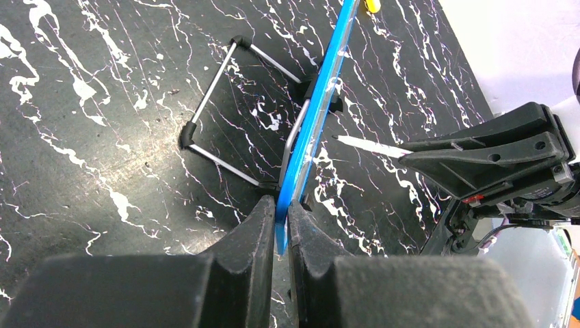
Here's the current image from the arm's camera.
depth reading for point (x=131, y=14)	12 in
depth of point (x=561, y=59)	23 in
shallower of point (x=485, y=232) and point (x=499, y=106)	Point (x=485, y=232)
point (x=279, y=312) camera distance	13 in
